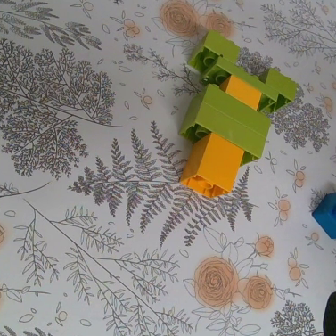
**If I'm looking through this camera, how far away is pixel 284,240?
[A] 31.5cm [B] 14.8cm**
[A]

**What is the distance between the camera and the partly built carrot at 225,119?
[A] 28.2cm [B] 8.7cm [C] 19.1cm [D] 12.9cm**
[A]

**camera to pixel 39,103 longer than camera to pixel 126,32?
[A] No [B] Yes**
[A]

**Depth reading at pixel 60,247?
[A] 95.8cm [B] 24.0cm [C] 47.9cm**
[B]

